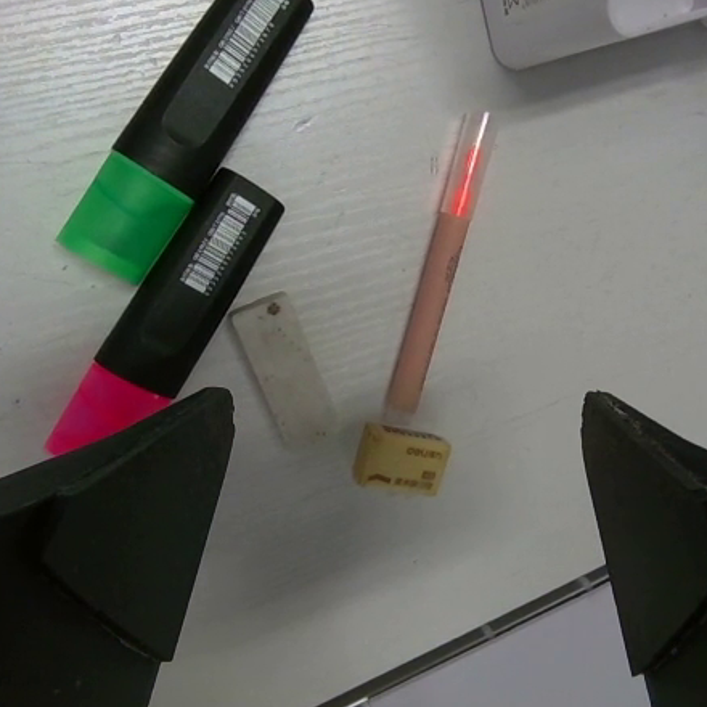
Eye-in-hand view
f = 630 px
If you want to line up with the pink pencil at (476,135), is it a left or a right move?
Answer:
right
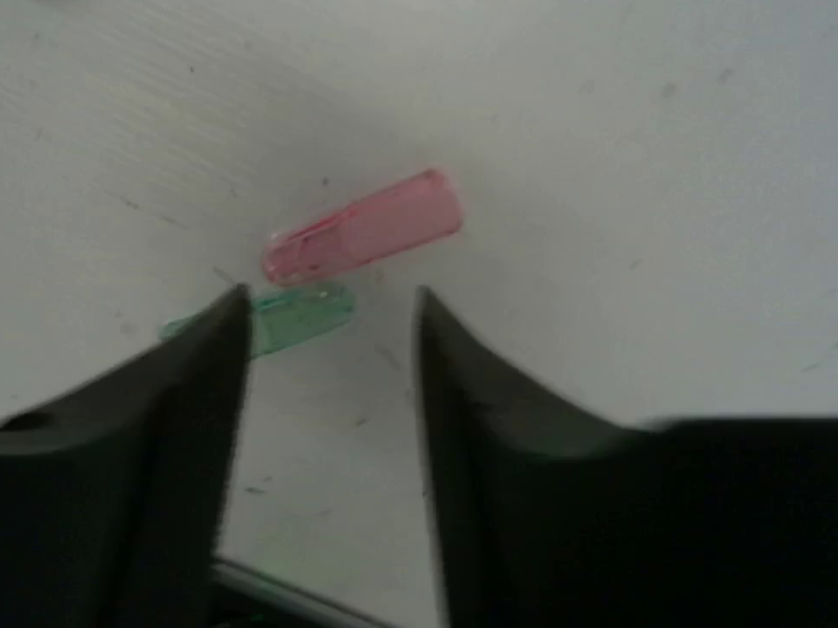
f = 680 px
If you want to line up with the pink marker at (416,211), is it a left or a right move?
Answer:
right
